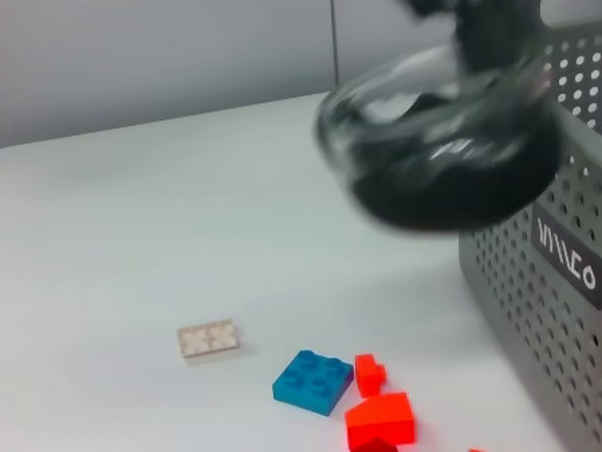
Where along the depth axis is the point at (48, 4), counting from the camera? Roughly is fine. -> The point at (48, 4) sits about 71 cm away.
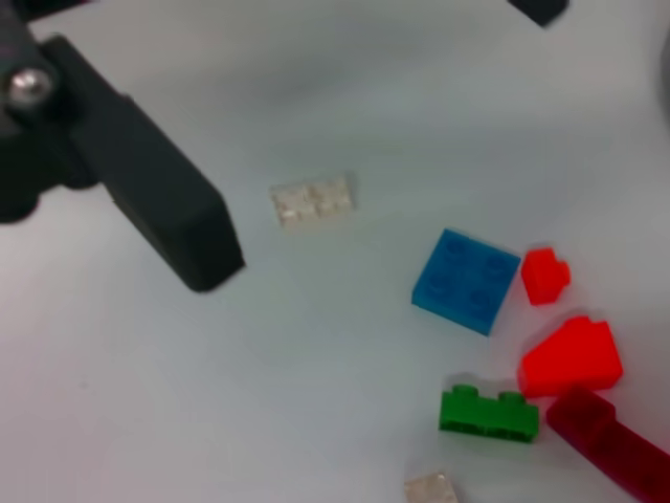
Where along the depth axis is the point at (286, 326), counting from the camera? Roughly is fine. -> The point at (286, 326) sits about 25 cm away.
